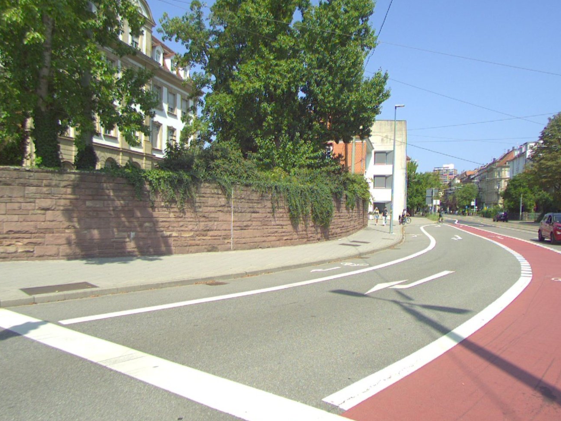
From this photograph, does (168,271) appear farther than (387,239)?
No

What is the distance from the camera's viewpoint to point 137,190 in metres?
12.0

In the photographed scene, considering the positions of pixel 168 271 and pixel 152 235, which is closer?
pixel 168 271

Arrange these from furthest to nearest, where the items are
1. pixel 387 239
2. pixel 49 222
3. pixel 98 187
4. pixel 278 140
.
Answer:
pixel 278 140 → pixel 387 239 → pixel 98 187 → pixel 49 222

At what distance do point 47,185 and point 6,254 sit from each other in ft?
6.37

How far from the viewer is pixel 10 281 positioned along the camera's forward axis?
797cm

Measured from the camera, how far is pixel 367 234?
26.1 meters

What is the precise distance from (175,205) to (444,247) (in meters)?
12.6

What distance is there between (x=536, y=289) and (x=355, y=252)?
7.58m

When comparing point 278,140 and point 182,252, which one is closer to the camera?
point 182,252

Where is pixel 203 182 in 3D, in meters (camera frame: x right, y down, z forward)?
(-2.55, -0.90, 13.92)

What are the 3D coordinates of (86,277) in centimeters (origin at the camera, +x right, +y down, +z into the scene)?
(-407, 135, 868)

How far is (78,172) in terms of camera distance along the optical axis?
11296 millimetres

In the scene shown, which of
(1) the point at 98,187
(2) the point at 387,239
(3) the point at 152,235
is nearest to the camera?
(1) the point at 98,187

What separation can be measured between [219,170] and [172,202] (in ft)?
7.76

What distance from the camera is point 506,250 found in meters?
18.4

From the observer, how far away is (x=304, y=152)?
994 inches

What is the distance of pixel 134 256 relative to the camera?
1207 cm

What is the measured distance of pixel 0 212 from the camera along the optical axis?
1025 centimetres

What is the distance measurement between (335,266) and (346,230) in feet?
40.2

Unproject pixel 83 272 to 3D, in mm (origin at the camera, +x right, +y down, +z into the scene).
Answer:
(-4383, 1330, 9209)

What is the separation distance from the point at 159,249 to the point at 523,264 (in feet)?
36.2

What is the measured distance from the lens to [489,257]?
51.6 ft
